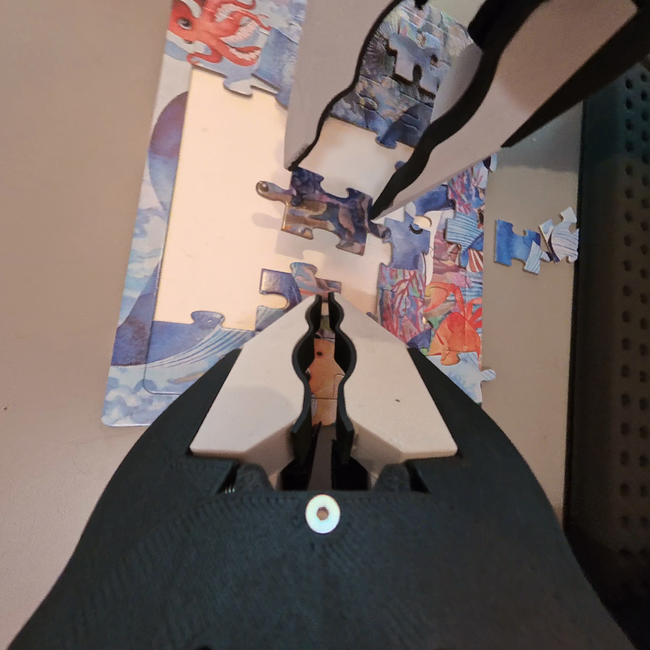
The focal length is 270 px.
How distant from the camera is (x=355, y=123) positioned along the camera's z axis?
174 mm

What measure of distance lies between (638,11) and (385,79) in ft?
0.472

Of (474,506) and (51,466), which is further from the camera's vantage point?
(51,466)

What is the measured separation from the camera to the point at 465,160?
0.367 ft

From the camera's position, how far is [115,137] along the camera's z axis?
13.1 centimetres

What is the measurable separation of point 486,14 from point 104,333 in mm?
194

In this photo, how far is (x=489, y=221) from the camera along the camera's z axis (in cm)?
20.7

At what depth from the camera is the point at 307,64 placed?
0.304ft

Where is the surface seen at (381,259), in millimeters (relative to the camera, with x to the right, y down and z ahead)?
(35, -42, 172)

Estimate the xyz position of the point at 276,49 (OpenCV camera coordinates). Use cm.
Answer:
(-2.9, -16.2, 16.1)

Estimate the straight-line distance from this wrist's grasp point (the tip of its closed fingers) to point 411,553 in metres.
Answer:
0.120

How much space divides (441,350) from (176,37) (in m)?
0.232

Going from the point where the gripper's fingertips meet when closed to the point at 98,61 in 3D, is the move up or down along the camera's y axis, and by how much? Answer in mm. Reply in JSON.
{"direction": "up", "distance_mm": 111}

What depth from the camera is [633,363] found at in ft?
0.700

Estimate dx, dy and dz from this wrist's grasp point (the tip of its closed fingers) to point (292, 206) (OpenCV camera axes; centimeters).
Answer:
(-1.9, -5.2, 0.4)

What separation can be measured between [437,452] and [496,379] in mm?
164

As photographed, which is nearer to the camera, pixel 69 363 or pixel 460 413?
pixel 460 413

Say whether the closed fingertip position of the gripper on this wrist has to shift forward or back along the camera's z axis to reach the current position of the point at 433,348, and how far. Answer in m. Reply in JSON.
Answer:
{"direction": "forward", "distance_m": 0.028}

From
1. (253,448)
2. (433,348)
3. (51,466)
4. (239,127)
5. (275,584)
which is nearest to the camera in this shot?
(275,584)

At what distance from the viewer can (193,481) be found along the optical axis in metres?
0.058

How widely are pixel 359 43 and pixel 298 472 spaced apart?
0.179 m

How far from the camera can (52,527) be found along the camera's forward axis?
0.112 meters

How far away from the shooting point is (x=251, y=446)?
0.064 m

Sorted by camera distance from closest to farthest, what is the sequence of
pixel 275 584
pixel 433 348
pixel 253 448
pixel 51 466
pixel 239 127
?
pixel 275 584, pixel 253 448, pixel 51 466, pixel 239 127, pixel 433 348

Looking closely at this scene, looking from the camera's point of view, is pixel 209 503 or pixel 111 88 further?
pixel 111 88

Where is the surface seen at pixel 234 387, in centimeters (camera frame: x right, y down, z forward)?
(-2.7, 1.8, 8.0)

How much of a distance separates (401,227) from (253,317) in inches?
4.40
